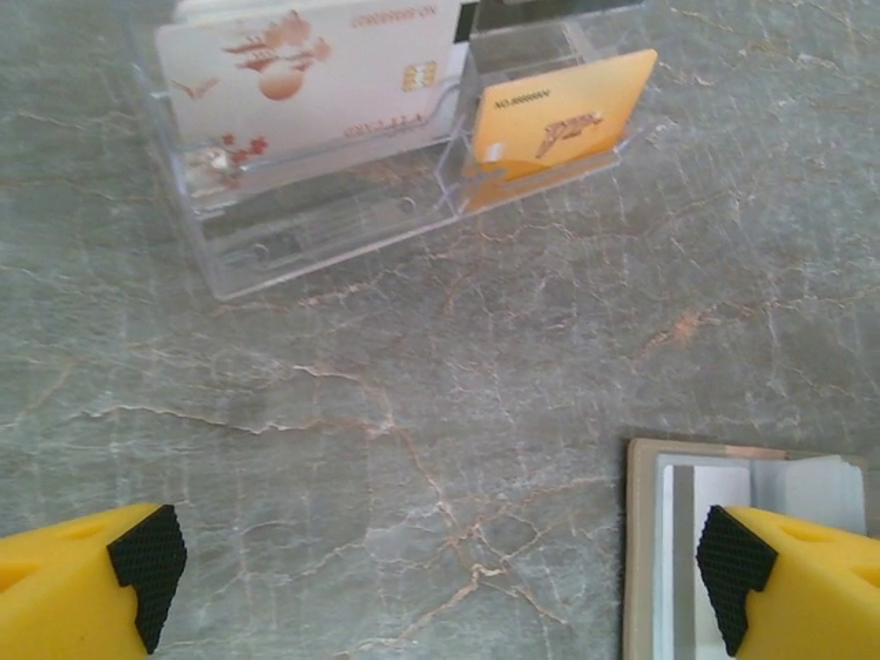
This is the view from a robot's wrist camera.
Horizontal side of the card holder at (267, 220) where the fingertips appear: right
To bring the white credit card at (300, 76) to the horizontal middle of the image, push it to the right.
